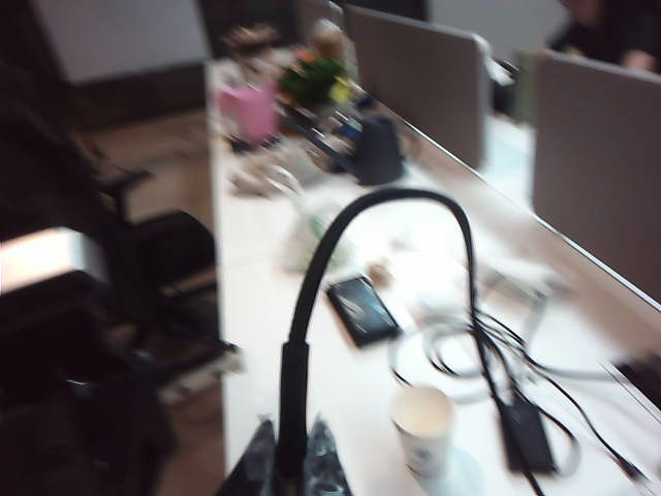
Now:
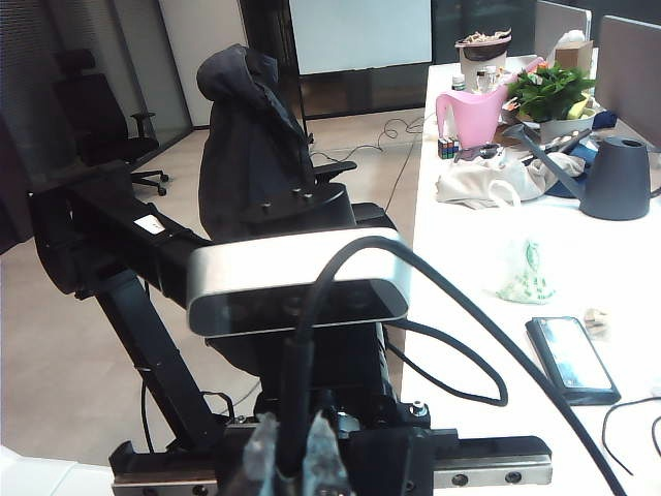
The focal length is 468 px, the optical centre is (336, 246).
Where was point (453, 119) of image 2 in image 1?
[236, 115]
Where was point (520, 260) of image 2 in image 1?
[309, 236]
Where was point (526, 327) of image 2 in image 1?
[324, 292]
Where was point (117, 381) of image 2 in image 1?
out of view
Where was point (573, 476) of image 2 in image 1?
[373, 402]
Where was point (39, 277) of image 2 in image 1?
out of view
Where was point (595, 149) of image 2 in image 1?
[360, 129]
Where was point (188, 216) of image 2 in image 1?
out of view
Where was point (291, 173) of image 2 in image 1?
[72, 192]
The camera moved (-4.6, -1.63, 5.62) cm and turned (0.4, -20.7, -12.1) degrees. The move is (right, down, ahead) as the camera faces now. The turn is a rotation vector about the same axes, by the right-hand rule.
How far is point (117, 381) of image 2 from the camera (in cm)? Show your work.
Match in image 1: out of view, so can't triangulate
Estimated depth ≈ 194.1 cm
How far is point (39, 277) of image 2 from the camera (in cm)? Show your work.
Match in image 1: out of view, so can't triangulate
Estimated depth ≈ 289.2 cm
